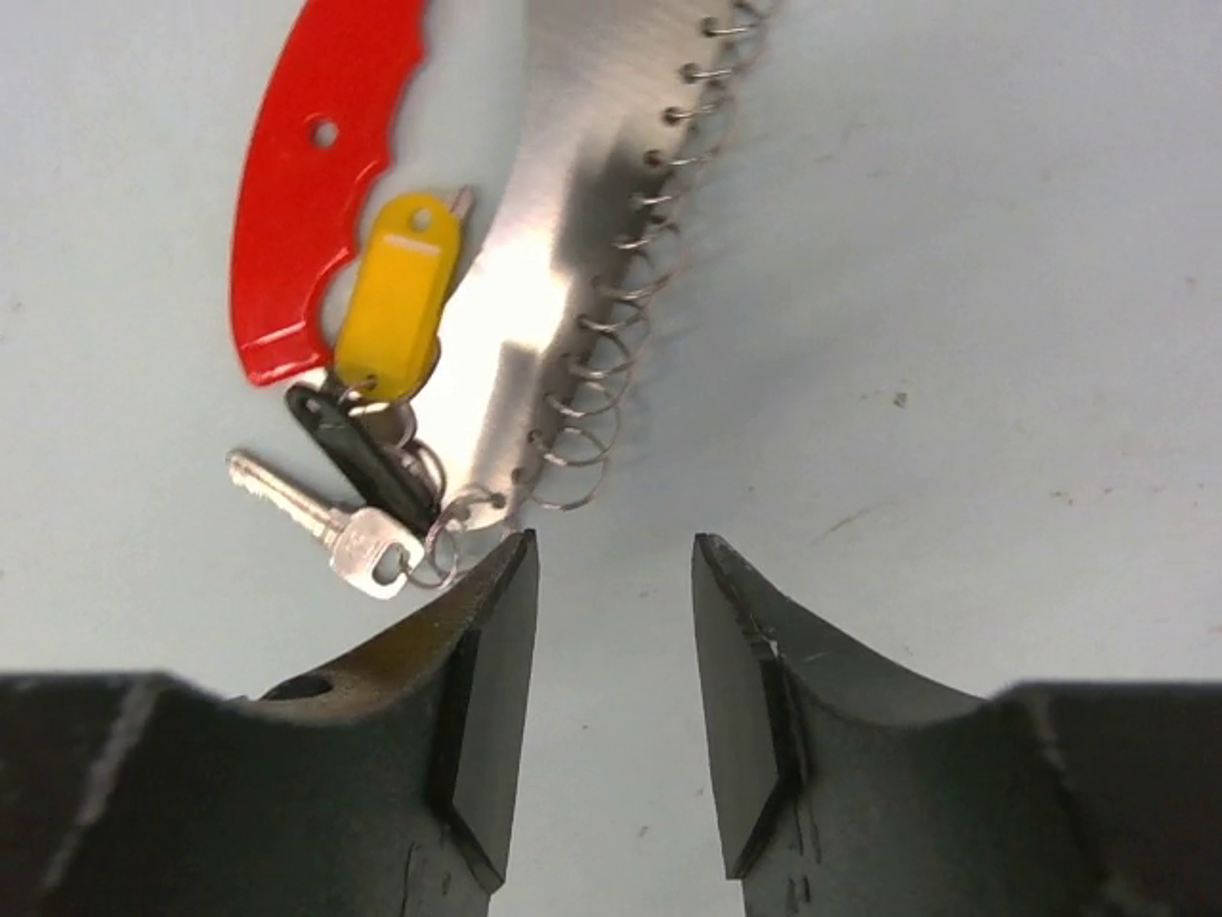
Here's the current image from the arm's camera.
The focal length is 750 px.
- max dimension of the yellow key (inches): 1.9
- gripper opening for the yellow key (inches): 0.8
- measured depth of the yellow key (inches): 6.8
